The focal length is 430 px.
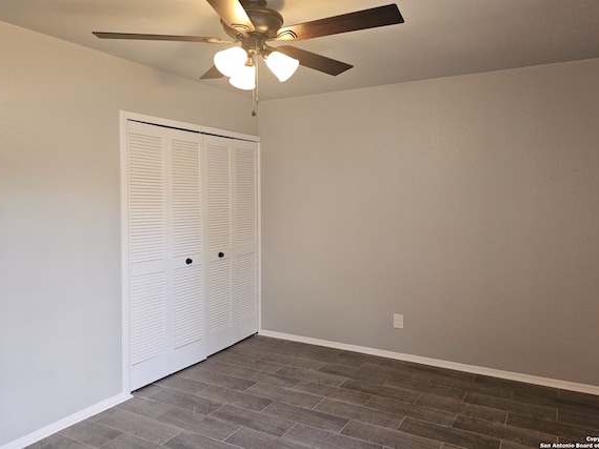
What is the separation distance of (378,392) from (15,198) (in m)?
2.72

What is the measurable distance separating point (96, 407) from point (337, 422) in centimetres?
162

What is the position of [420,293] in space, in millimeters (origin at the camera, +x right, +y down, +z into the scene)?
(1047, 601, 3724)

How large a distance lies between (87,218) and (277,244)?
2000mm

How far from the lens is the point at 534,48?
2.85 meters

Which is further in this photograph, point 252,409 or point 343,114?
point 343,114

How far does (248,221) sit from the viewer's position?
4.36 m

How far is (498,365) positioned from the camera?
3.46 m

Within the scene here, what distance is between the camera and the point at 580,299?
10.5ft

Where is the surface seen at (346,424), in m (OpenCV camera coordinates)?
(0.30, 1.28, 2.74)

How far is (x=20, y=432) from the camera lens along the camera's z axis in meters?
2.47

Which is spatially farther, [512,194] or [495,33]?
[512,194]

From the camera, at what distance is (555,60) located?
10.2 feet

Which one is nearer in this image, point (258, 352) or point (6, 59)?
point (6, 59)

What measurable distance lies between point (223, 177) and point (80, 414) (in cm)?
219

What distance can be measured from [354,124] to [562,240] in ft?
6.32

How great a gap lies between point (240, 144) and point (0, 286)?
2405mm

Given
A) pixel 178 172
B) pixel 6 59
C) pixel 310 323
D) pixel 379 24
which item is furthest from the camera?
pixel 310 323

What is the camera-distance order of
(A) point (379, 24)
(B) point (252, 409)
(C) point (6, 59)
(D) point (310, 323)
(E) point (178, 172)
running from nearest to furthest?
1. (A) point (379, 24)
2. (C) point (6, 59)
3. (B) point (252, 409)
4. (E) point (178, 172)
5. (D) point (310, 323)

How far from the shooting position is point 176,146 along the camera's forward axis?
3434mm

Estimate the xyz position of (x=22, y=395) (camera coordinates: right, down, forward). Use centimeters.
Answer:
(-162, 100, 248)

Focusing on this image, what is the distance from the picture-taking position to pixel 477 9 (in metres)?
2.24

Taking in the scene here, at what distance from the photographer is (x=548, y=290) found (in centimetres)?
328
